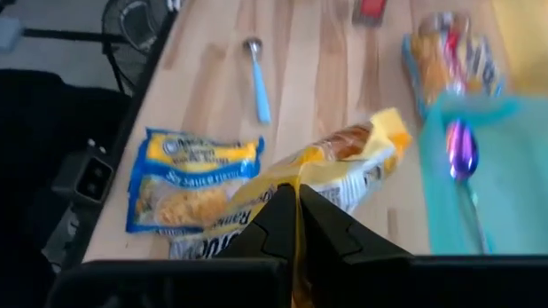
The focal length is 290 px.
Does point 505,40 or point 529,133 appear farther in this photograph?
point 505,40

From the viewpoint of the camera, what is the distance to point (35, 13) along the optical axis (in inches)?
67.56

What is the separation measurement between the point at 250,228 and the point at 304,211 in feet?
0.069

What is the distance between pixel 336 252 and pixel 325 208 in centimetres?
2.3

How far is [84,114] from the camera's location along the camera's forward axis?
67.5 centimetres

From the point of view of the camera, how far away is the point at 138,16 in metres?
1.015

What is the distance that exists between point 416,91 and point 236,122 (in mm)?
228

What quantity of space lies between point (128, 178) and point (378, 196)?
291mm

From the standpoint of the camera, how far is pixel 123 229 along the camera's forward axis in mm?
315

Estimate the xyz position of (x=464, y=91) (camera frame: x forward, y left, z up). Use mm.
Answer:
(336, -223, 73)

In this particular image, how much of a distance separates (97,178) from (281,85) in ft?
0.819

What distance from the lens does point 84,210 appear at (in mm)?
321

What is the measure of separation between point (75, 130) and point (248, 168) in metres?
0.570

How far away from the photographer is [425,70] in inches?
13.65

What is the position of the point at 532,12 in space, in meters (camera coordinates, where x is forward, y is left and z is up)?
(0.440, -0.397, 0.216)

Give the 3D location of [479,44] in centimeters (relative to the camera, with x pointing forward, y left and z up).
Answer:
(35.4, -25.4, 13.5)

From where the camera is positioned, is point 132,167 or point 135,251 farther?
point 132,167

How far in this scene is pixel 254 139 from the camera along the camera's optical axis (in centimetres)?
33.9

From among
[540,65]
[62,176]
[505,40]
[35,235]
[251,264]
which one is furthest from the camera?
[35,235]

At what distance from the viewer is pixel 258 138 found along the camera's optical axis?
1.182 ft

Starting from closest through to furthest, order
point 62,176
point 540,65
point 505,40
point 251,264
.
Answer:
point 251,264
point 62,176
point 540,65
point 505,40

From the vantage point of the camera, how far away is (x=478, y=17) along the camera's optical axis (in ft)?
1.445
